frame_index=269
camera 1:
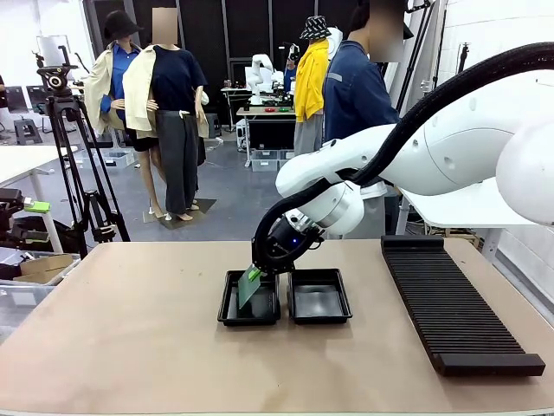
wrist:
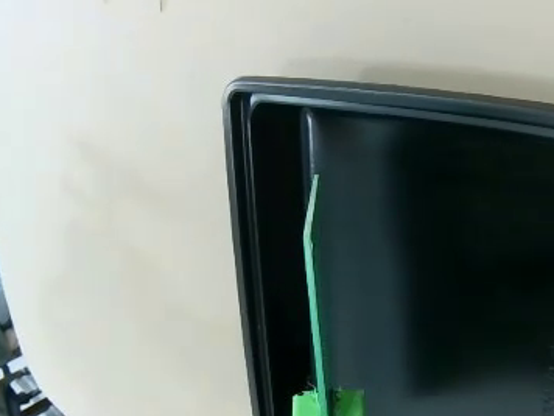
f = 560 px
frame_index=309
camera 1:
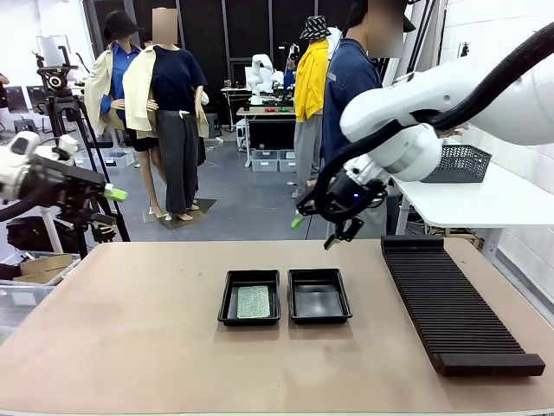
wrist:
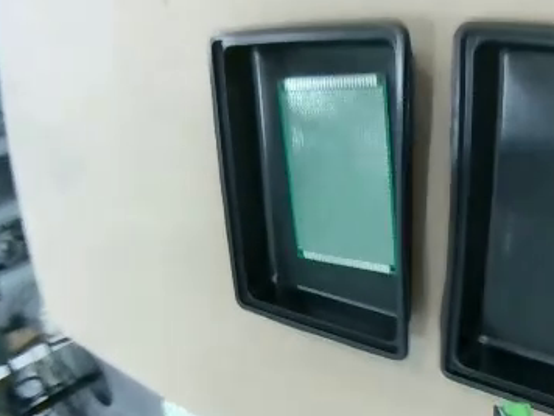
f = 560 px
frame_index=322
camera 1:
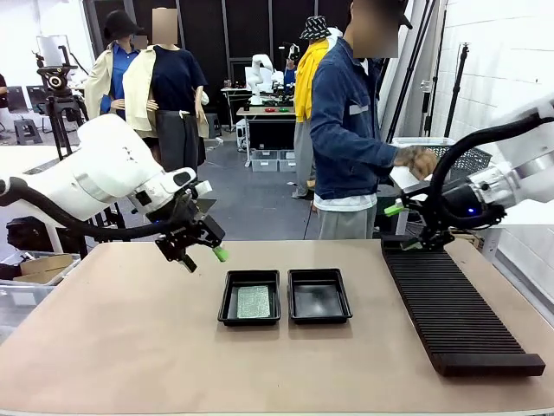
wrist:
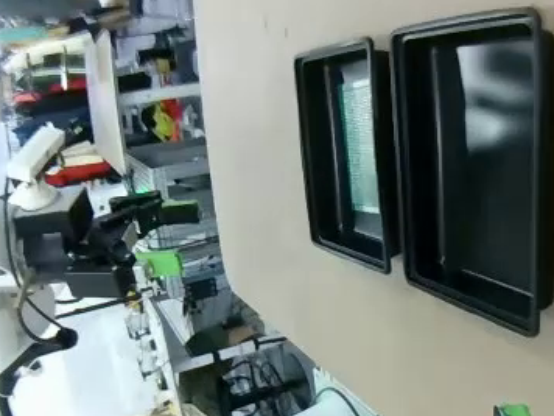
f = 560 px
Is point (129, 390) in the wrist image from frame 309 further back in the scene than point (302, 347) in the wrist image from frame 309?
yes

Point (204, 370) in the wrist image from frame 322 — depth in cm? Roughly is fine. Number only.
287

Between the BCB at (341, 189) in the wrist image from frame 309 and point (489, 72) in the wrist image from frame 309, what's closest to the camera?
point (489, 72) in the wrist image from frame 309

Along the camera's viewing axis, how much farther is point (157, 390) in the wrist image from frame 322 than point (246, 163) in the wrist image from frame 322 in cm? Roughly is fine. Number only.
172

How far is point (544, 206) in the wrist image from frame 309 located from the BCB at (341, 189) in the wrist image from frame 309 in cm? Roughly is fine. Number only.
13

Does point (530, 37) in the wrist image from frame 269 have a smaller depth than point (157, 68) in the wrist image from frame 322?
yes

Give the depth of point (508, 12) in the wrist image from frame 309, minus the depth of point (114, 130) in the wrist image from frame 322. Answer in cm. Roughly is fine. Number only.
-203

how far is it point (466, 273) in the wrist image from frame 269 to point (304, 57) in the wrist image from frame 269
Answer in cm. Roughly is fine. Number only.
10

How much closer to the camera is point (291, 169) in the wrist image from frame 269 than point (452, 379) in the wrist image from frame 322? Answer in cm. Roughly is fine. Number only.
23

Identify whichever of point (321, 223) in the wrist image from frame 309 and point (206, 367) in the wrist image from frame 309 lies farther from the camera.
point (206, 367) in the wrist image from frame 309

